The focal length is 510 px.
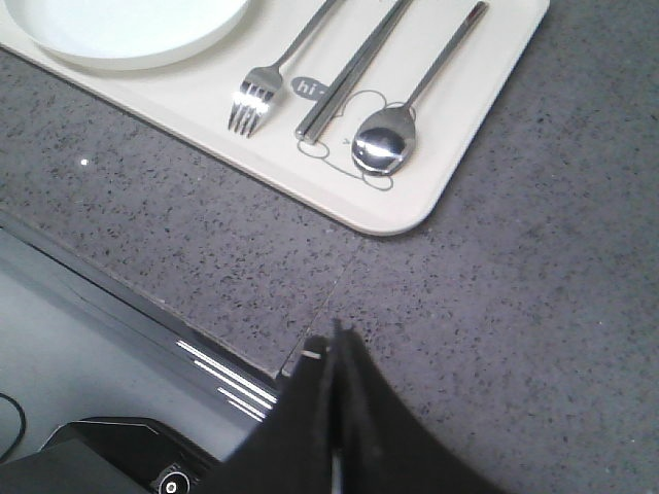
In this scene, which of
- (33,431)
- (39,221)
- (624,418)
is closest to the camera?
(624,418)

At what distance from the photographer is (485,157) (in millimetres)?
327

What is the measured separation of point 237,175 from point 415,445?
26.5 centimetres

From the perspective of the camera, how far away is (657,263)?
29.4 cm

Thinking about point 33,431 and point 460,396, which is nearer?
point 460,396

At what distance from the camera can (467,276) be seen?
0.29m

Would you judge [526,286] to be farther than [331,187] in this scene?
No

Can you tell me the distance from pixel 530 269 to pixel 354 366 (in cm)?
22.5

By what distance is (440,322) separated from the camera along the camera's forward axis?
0.28 m

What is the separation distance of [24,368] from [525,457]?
3.770 ft

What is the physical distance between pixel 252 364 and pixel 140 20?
0.27 metres

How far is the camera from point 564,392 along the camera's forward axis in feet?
0.85

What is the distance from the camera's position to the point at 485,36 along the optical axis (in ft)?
1.23

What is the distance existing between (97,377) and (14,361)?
0.619 ft

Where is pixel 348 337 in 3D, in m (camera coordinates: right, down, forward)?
(0.005, 0.023, 0.113)

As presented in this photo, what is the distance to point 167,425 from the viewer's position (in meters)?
1.03

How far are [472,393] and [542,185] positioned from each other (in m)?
0.14

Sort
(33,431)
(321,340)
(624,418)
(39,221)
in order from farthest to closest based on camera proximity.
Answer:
(33,431)
(39,221)
(624,418)
(321,340)

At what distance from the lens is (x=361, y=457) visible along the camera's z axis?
0.225 feet

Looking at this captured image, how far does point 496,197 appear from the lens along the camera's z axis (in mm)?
313

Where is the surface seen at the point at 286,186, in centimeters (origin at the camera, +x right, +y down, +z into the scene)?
(-2.4, -3.0, 31.0)

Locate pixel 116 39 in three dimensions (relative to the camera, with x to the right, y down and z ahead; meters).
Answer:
(-0.148, -0.139, 0.363)
